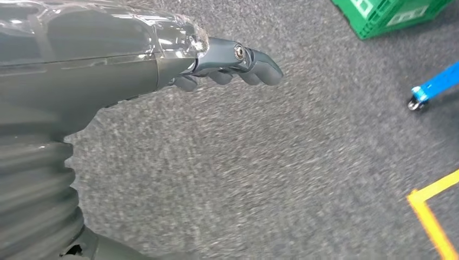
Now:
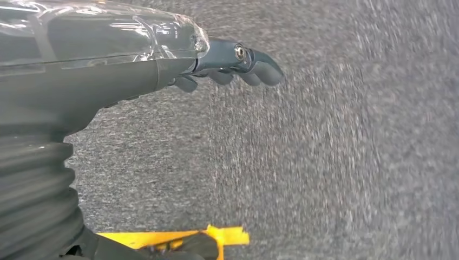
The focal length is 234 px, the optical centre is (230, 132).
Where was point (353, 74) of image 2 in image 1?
[293, 113]
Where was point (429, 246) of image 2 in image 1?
out of view
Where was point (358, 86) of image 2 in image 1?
[297, 124]
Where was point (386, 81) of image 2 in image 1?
[320, 120]
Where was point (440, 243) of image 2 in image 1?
out of view
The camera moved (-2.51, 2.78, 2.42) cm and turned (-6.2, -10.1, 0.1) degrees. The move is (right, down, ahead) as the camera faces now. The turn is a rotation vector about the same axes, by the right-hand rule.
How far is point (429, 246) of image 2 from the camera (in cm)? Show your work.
Match in image 1: out of view, so can't triangulate
Depth ≈ 54.1 cm
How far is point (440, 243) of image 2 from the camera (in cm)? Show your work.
Match in image 1: out of view, so can't triangulate
Depth ≈ 54.0 cm
